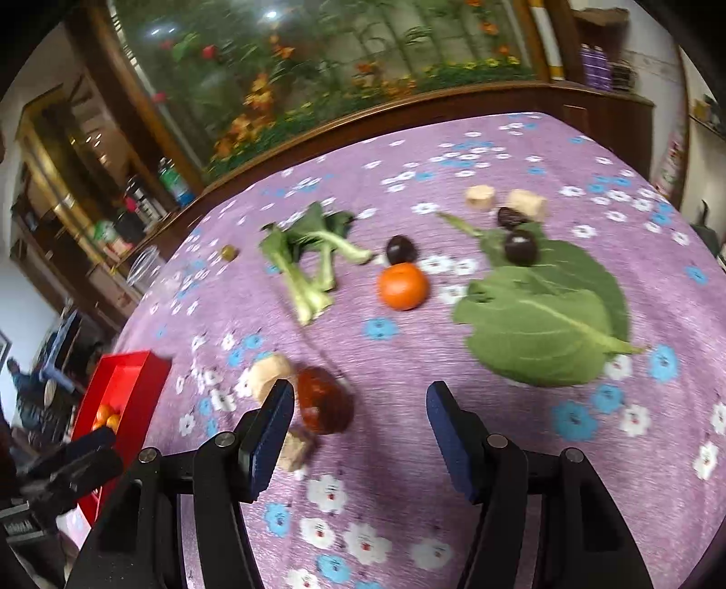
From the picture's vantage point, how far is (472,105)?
84.2 centimetres

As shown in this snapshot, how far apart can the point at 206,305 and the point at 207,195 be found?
4.187ft

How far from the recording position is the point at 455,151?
0.34 meters

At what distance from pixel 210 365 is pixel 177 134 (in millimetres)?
1521

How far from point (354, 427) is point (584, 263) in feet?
0.65

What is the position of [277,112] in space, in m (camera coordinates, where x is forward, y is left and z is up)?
(0.995, 0.376, 0.921)

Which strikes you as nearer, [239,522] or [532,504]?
[239,522]

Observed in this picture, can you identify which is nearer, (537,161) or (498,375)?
(498,375)

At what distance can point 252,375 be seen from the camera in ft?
0.56

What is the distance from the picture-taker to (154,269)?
0.36 metres

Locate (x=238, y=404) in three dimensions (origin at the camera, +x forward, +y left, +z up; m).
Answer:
(0.197, 0.095, -0.073)

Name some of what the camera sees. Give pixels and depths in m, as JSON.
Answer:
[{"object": "red date", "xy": [323, 405], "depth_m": 0.144}, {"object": "large green leaf", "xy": [549, 326], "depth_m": 0.135}]

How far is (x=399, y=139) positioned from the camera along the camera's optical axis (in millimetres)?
437

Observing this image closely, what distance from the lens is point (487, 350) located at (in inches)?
5.95

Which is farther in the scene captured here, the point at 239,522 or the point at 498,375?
the point at 498,375

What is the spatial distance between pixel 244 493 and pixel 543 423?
0.452ft

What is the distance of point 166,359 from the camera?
28.6 cm

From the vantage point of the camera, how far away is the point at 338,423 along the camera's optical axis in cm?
14.7
